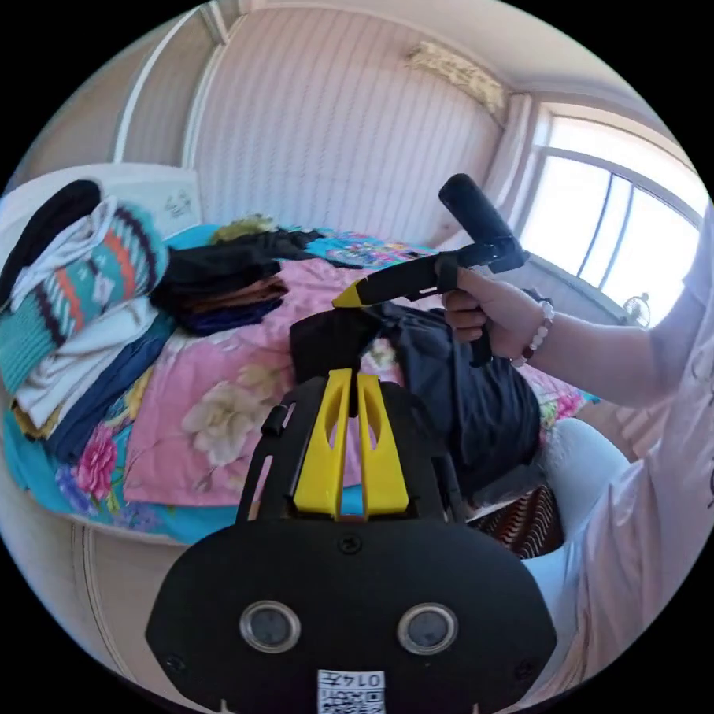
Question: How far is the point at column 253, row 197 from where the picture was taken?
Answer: 127.9 centimeters.

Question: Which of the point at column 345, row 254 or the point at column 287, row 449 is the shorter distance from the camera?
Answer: The point at column 287, row 449.

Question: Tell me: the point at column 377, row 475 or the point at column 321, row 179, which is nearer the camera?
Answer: The point at column 377, row 475.

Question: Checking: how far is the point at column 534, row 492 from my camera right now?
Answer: 30.9 centimeters.

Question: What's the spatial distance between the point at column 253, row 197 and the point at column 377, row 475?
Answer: 187.9 centimeters.

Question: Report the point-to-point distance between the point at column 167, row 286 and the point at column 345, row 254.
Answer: 86.7 centimeters.

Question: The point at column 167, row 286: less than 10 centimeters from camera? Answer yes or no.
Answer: No.

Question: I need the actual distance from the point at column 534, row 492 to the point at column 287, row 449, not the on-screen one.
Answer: 51.4 centimeters.

